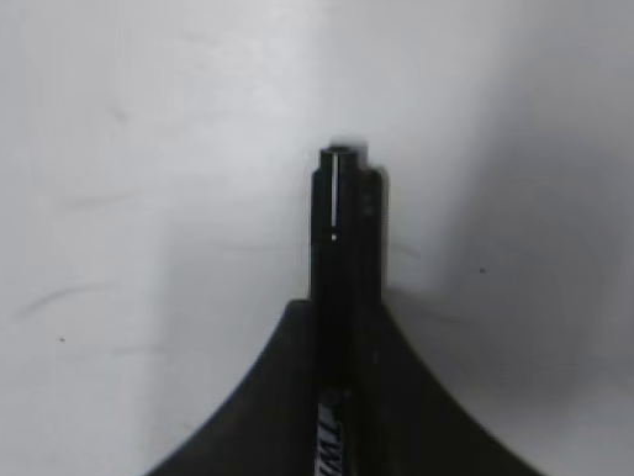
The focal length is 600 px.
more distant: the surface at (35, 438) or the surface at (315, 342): surface at (35, 438)
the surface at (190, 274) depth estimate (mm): 116
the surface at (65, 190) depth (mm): 113
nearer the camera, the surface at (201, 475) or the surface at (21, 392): surface at (201, 475)
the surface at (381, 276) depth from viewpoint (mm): 109
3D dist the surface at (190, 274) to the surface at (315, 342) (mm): 30
